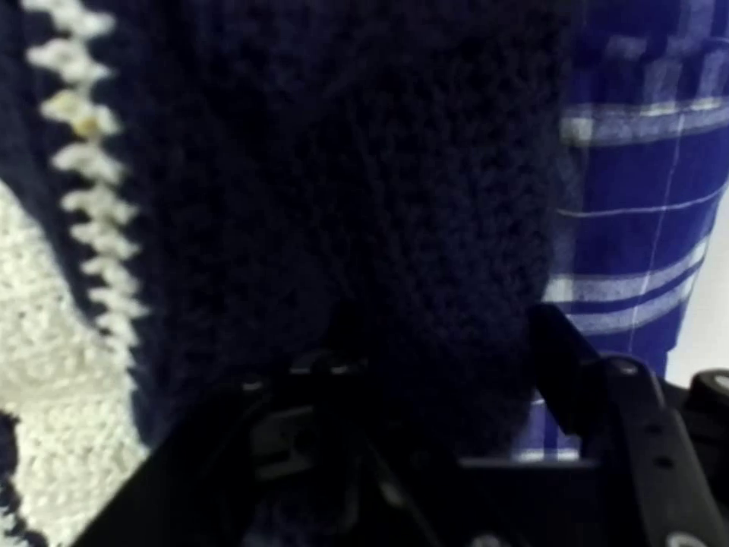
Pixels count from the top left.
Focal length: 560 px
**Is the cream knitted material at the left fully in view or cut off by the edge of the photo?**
It is cut off by the left edge of the photo.

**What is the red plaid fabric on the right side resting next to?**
The plaid fabric on the right is blue and white, not red, and it is next to a dark knitted fabric.

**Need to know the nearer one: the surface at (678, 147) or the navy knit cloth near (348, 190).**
the navy knit cloth near (348, 190)

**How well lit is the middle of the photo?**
The middle is very dark, so little detail can be made out there.

